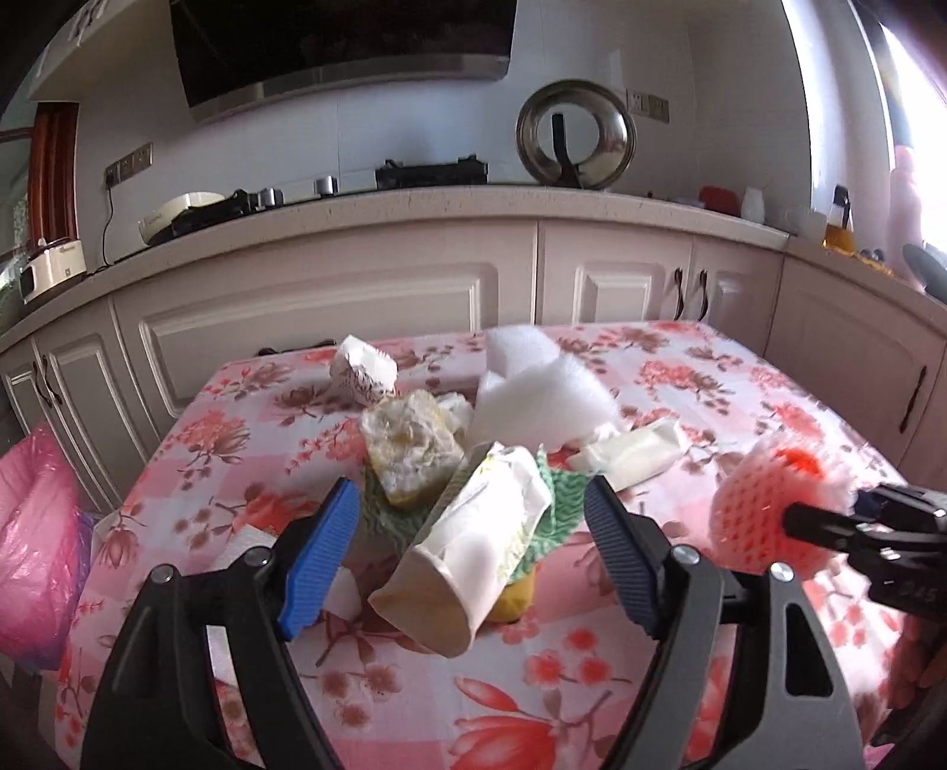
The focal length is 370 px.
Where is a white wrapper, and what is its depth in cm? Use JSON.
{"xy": [360, 370], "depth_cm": 33.2}
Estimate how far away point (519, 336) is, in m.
0.330
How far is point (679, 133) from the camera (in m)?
0.870
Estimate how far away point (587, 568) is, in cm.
18.9
